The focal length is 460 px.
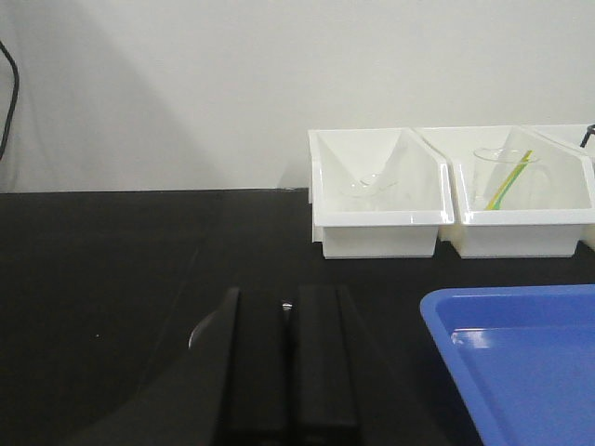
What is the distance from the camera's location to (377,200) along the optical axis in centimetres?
66.9

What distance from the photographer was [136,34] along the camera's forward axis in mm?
714

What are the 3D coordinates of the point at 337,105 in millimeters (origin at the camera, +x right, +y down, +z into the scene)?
(88, -162, 738)

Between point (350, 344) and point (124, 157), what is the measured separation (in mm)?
758

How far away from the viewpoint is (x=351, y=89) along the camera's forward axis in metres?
0.729

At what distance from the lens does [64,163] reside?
791mm

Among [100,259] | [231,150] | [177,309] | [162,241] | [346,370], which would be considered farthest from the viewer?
[231,150]

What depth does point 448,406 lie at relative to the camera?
330mm

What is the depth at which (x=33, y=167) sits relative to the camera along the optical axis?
2.609ft

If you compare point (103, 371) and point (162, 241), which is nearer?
point (103, 371)

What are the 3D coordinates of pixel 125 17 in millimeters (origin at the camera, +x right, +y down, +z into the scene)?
(-240, -289, 705)

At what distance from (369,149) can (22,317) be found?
497 mm

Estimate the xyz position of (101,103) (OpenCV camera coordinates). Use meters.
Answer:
(-0.294, -0.167, 0.753)

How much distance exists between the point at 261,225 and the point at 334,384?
0.566 meters

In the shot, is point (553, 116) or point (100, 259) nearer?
point (100, 259)

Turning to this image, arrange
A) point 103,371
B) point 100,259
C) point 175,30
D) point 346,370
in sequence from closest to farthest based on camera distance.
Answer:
point 346,370, point 103,371, point 100,259, point 175,30

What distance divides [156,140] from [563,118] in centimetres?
66.2

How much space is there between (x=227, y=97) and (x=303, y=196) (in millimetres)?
203

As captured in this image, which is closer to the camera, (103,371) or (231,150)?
(103,371)

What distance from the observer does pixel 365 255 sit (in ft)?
1.756

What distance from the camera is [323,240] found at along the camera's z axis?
529mm

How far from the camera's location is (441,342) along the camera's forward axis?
34.5 cm

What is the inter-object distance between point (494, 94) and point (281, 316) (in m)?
0.734
